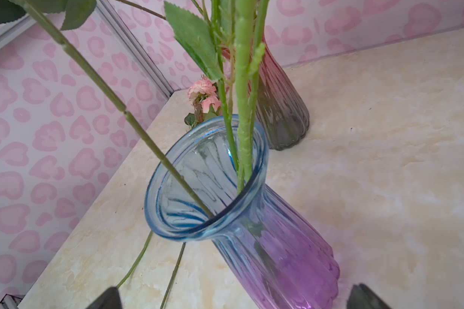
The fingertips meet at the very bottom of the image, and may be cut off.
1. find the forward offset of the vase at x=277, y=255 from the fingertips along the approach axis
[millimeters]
About 90 mm, forward only.
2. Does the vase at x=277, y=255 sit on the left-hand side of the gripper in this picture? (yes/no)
no
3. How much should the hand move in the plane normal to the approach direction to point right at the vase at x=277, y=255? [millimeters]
You'd move 38 mm to the right and 76 mm down.
